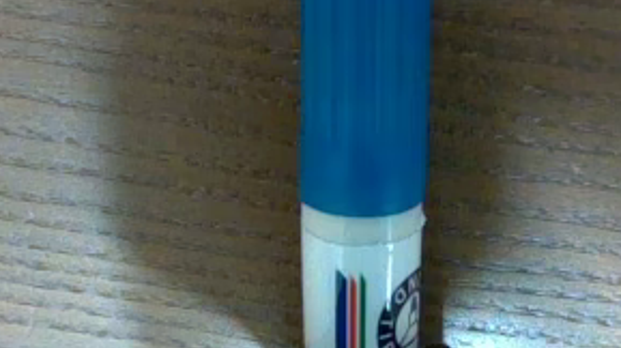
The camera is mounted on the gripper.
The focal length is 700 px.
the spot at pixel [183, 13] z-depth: 0.09 metres
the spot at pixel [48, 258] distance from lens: 0.10 metres
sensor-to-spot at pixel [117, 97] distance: 0.09 metres
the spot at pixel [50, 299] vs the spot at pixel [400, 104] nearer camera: the spot at pixel [400, 104]
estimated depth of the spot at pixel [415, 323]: 0.09 metres
